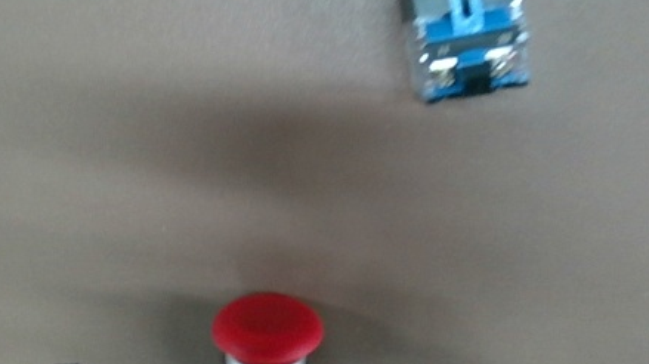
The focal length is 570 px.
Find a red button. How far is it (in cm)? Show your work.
Position in the image: (268, 329)
Edges: (212, 331), (323, 331)
Apparent size = 323 − 212 = 111 px
True size ≈ 3.8 cm
Distance = focal length × true size ÷ apparent size = 570 × 3.8 ÷ 111 = 19.5 cm
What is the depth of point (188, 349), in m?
0.225
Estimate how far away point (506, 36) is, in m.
0.158
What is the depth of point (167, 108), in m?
0.204
